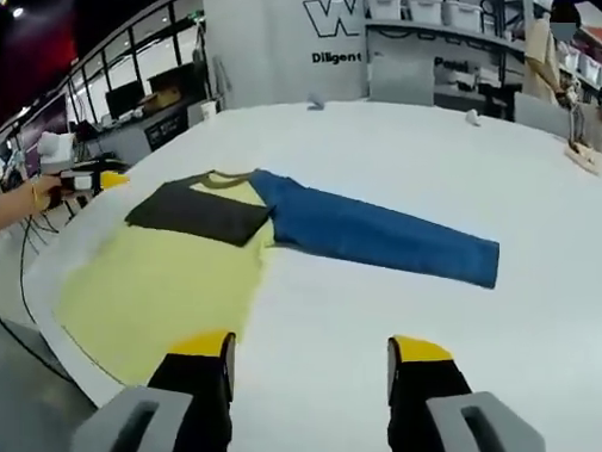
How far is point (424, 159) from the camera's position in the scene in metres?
0.498

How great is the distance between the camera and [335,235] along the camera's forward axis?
33.5 centimetres

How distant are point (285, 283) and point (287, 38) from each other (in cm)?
279.9

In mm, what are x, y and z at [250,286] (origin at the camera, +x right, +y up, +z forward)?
(-58, -71, 285)

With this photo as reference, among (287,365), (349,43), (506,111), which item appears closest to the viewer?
(287,365)

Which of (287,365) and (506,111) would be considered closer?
(287,365)

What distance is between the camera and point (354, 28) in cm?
193.4

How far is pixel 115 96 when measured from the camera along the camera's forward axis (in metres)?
2.028

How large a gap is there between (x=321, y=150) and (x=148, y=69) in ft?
14.167

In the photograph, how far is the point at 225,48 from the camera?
2104mm

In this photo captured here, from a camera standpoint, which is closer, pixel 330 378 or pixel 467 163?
pixel 330 378

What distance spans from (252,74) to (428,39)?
1.902 metres

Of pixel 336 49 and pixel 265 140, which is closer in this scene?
pixel 265 140

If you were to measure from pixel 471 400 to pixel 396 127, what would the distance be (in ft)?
2.507

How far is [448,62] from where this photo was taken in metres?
1.835

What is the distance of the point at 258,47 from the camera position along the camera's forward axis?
6.939 ft

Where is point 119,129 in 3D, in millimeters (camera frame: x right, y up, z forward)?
(-1798, 947, 1883)

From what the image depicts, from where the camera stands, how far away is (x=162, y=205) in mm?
453

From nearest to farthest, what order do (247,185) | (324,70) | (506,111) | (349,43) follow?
(247,185), (506,111), (349,43), (324,70)

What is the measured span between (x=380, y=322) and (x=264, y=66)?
2.742 metres

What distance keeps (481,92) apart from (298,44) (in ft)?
6.186

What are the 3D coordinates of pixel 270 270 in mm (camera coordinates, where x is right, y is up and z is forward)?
(-38, -54, 305)

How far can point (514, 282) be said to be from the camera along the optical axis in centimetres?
22.7
